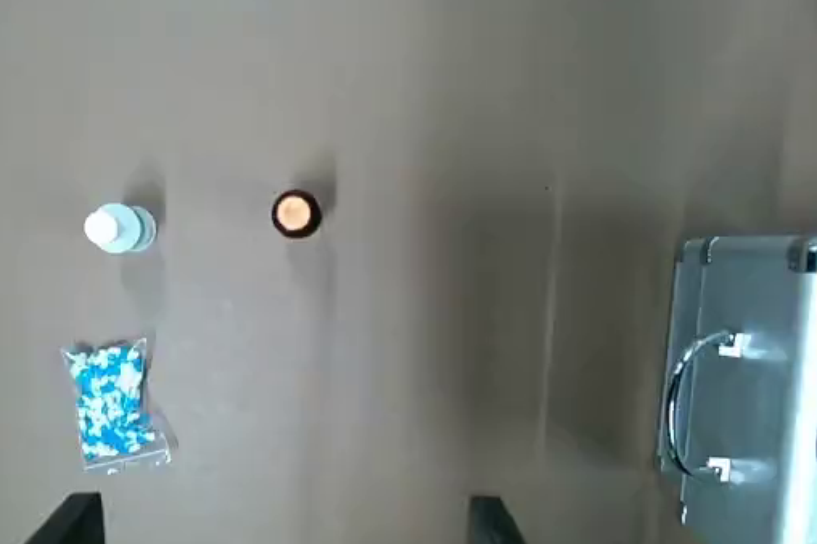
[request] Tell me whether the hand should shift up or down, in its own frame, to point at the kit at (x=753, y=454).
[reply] down
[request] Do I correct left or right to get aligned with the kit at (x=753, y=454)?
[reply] right
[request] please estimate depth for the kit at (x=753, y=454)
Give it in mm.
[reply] 439 millimetres
